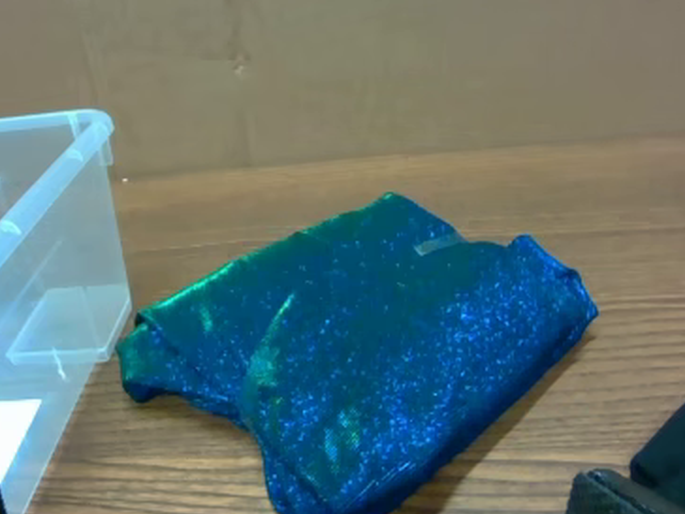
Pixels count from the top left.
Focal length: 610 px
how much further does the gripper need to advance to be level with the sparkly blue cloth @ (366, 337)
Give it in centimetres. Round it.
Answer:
20 cm
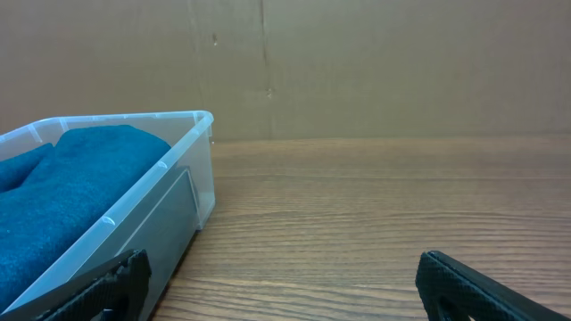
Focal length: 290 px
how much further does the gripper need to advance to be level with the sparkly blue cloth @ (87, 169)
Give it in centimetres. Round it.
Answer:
18 cm
